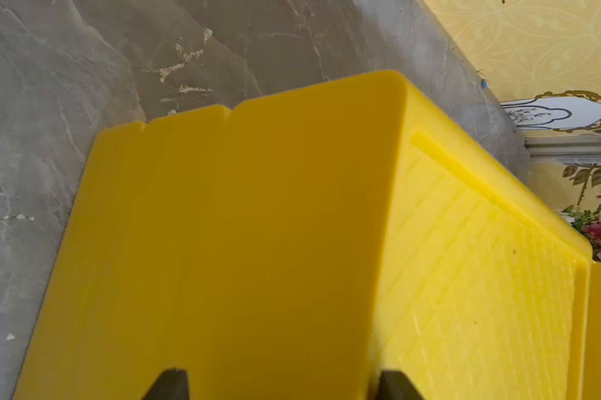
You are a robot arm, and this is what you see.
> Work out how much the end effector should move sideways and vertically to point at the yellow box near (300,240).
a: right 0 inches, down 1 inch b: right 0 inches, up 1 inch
b
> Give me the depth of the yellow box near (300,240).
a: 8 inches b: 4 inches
b
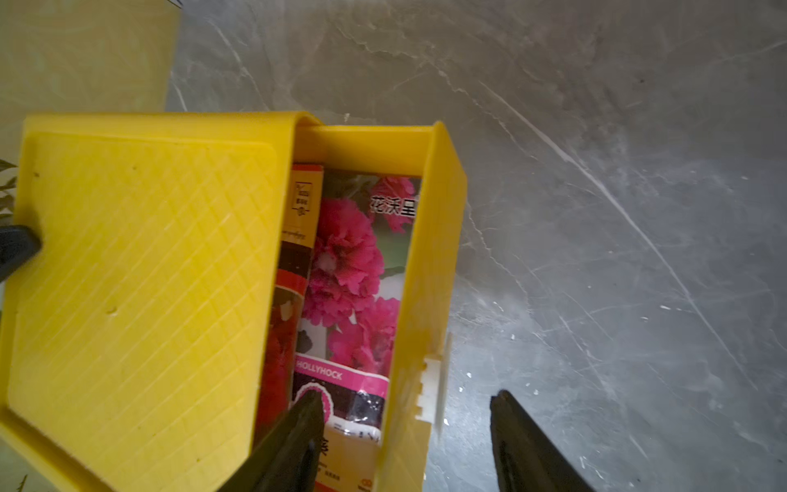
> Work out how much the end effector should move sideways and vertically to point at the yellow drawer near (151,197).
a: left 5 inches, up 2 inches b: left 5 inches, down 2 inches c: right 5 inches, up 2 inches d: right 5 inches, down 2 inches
a
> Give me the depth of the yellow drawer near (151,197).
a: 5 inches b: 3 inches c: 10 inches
a
